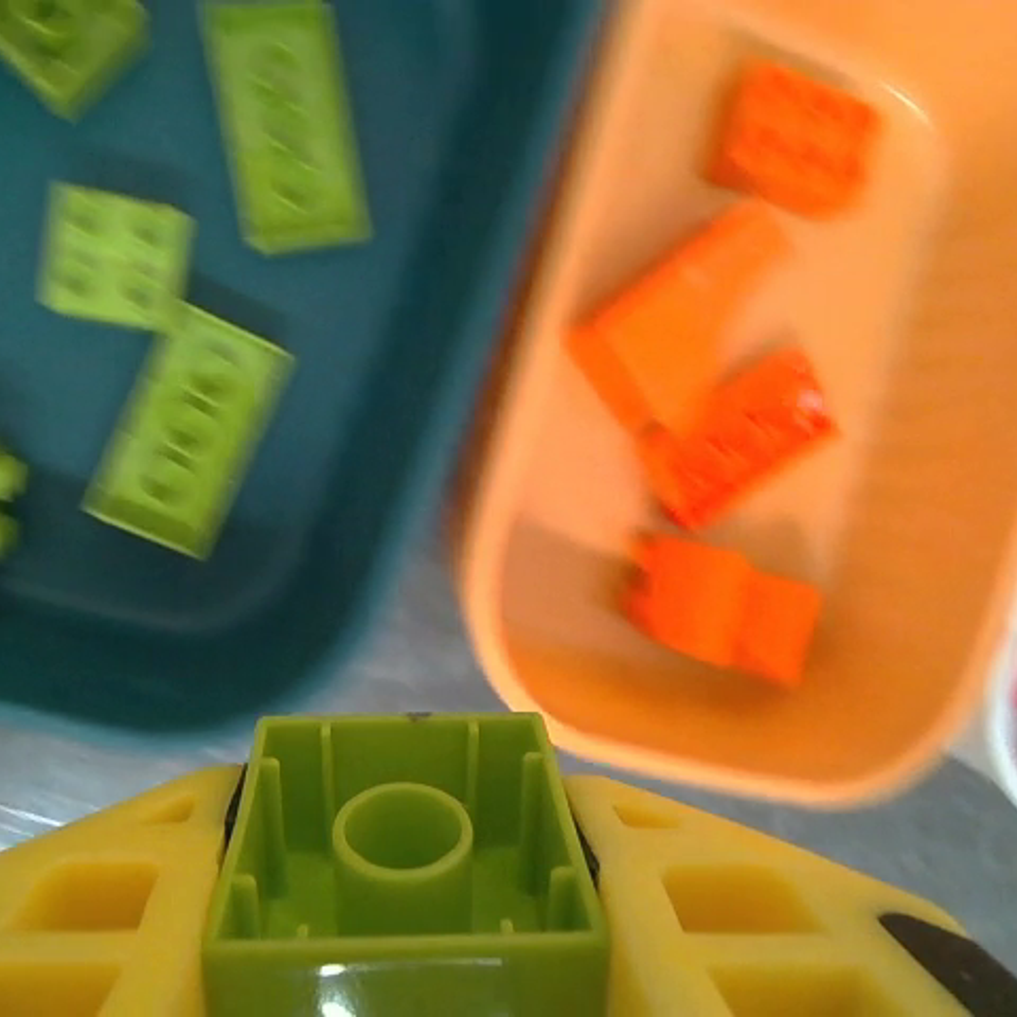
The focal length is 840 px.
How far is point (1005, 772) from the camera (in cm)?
24.6
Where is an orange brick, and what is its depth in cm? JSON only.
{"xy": [795, 147], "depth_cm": 25.7}
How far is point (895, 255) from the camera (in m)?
0.287
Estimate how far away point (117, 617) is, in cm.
24.2
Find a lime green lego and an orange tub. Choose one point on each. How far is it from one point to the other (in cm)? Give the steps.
Lime green lego: at (272, 51), depth ≈ 22.8 cm
Orange tub: at (931, 297), depth ≈ 28.2 cm
Offset across the image ≈ 22.4 cm
Depth offset = 28.2 - 22.8 = 5.4 cm
Total distance = sqrt(offset across the image^2 + depth offset^2) = sqrt(22.4^2 + 5.4^2) = 23.0 cm
